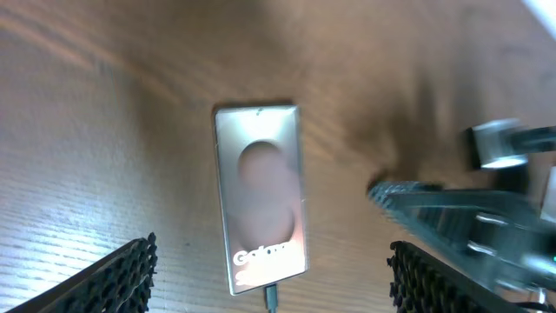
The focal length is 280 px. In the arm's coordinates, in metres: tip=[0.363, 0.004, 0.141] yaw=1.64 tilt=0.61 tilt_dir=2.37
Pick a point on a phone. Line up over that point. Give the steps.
Phone: pixel (255, 126)
Spot straight below the gripper: (191, 187)
Error right in the picture ≈ 0.052 m
Error up in the picture ≈ 0.051 m
Picture right, in the arm's axes = (cos(yaw), sin(yaw)) = (cos(1.64), sin(1.64)) = (-0.069, 0.998)
Picture up, in the arm's axes = (-sin(yaw), cos(yaw)) = (-0.998, -0.069)
Move = error right × picture right + error up × picture up = 0.052 × (-0.069, 0.998) + 0.051 × (-0.998, -0.069) = (-0.054, 0.048) m
Target = tip + move = (0.363, 0.004) + (-0.054, 0.048) = (0.309, 0.052) m
Length of the move = √((-0.054)² + 0.048²) = 0.072 m
Lined up before moving (within 0.02 m)? 0.072 ≥ 0.02, so no
